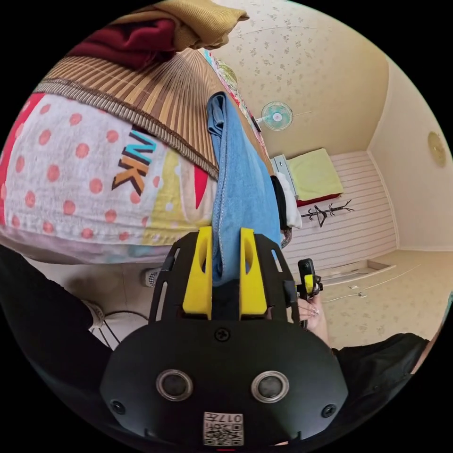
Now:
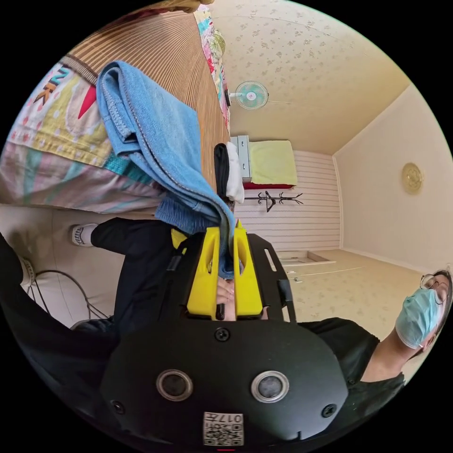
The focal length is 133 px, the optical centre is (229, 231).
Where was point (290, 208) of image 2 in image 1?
[342, 218]
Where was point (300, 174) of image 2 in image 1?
[343, 179]
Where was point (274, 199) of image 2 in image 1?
[325, 212]
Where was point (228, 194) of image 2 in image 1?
[288, 223]
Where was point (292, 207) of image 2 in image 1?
[344, 216]
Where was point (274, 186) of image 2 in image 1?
[322, 198]
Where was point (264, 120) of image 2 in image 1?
[294, 136]
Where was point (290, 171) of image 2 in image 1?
[333, 179]
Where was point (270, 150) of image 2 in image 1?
[308, 163]
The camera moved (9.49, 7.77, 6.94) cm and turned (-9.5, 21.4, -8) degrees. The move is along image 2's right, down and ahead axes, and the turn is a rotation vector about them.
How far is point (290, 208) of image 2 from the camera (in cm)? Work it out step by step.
In image 1: (342, 218)
Lens distortion: too large to triangulate
Estimated depth ≈ 270.3 cm
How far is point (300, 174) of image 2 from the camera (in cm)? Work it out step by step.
In image 1: (343, 179)
Lens distortion: too large to triangulate
Estimated depth ≈ 265.4 cm
